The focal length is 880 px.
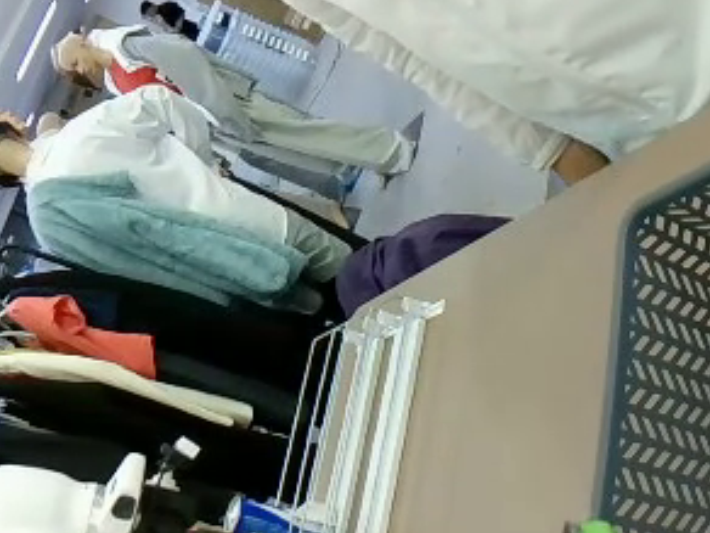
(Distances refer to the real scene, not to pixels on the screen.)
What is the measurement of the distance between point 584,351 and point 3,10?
4918mm

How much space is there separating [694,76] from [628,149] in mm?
138

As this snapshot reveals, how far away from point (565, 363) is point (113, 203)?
59.70 inches

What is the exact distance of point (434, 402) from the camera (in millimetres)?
992

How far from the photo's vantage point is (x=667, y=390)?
520mm

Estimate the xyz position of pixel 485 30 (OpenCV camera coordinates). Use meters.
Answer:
(0.115, -0.207, 0.751)

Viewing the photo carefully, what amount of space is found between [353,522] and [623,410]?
24.79 inches

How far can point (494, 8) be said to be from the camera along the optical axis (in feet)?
2.37

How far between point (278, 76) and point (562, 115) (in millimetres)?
4541

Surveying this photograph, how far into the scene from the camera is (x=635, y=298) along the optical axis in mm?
526

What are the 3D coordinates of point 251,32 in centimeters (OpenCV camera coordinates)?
(-61.9, -139.7, 512.8)

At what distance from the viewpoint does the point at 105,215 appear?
2062 mm

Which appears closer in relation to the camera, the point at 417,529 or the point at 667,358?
the point at 667,358

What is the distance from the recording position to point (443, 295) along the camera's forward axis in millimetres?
1076

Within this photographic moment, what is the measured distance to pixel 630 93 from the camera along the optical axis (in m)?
0.76

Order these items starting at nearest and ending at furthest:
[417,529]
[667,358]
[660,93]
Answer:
1. [667,358]
2. [660,93]
3. [417,529]

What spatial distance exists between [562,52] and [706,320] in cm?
29.0

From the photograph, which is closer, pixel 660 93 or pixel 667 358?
pixel 667 358

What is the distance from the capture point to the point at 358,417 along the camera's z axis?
1174mm

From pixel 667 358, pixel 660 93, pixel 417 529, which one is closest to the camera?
pixel 667 358

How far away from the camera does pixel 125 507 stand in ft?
2.84

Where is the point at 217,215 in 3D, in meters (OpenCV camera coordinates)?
(-0.332, -0.123, 2.108)
